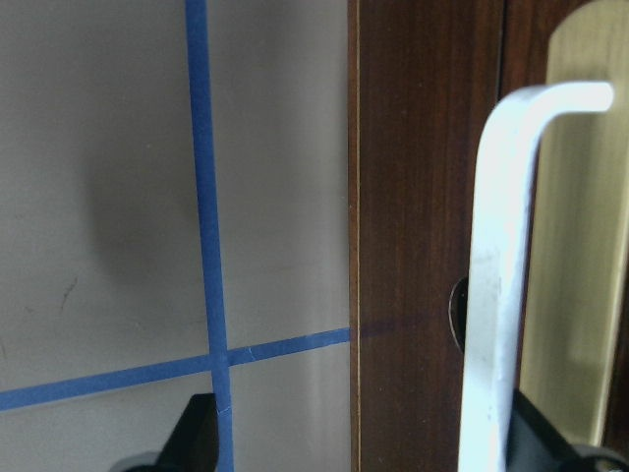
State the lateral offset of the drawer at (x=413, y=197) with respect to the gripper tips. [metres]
right by 0.031

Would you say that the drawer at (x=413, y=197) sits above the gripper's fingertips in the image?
yes

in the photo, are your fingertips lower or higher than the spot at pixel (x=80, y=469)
higher

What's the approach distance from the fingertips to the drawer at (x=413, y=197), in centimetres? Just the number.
5.7

